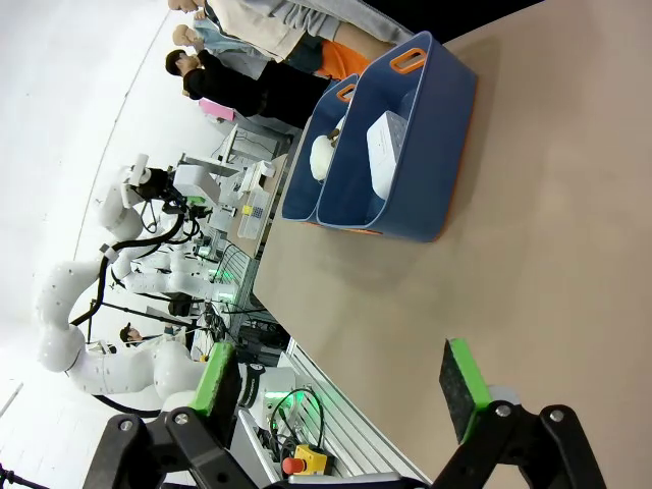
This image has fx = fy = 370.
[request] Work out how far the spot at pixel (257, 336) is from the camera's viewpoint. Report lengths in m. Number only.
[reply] 2.689
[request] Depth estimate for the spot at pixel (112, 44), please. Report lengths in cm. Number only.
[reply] 444.2
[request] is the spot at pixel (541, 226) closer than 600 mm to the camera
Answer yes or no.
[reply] yes
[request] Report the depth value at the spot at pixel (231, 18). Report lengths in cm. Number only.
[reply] 162.4
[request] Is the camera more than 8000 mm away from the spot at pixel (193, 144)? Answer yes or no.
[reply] no
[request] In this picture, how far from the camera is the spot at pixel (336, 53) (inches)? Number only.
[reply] 72.4
